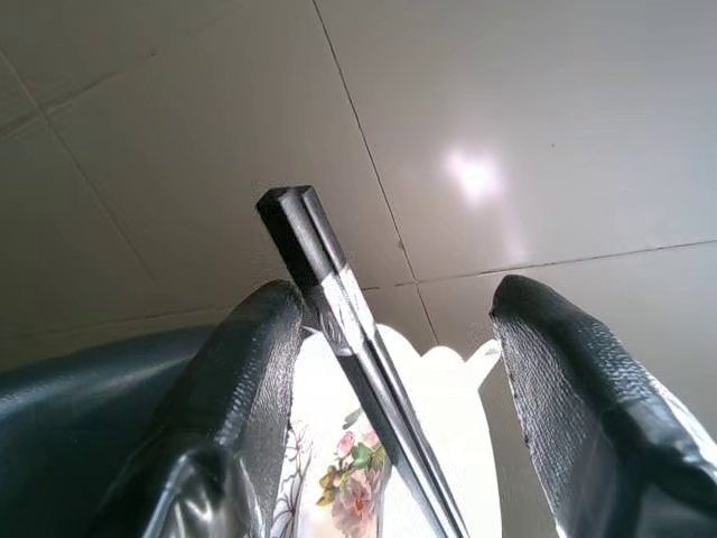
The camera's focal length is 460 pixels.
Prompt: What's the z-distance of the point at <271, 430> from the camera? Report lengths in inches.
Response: 2.8 inches

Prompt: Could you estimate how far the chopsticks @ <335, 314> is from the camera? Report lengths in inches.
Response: 4.2 inches

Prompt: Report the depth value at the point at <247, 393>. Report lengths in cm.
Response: 6.3 centimetres

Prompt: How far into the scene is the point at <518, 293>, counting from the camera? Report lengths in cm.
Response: 9.2 centimetres

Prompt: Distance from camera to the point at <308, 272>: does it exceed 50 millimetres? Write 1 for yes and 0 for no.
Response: 1

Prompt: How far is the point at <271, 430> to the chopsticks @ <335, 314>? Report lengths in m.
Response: 0.038 metres

